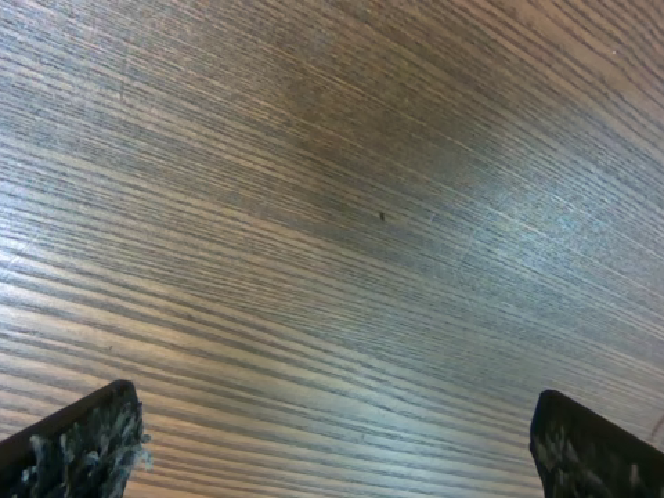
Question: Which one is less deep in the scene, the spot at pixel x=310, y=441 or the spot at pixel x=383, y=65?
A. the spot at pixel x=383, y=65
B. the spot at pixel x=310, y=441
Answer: A

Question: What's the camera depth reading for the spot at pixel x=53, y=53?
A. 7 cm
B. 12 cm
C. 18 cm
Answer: B

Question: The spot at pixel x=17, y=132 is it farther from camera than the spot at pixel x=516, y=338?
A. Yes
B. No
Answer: B

